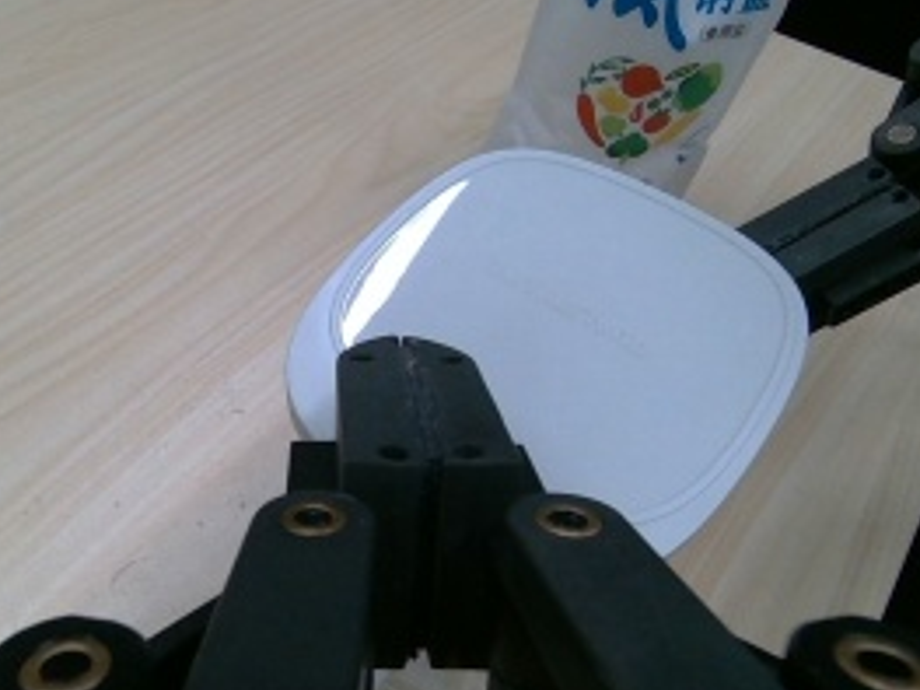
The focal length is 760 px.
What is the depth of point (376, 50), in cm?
41.3
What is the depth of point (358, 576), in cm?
6.8
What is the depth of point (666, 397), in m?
0.115
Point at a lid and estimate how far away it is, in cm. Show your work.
Pixel: (624, 316)
Endpoints: (344, 264), (782, 409)
Apparent size = sqrt((782 - 344)**2 + (409 - 264)**2) = 461 px
Real size ~ 7.5 cm
Depth = focal length * real size / apparent size = 760 * 7.5 / 461 = 12.4 cm
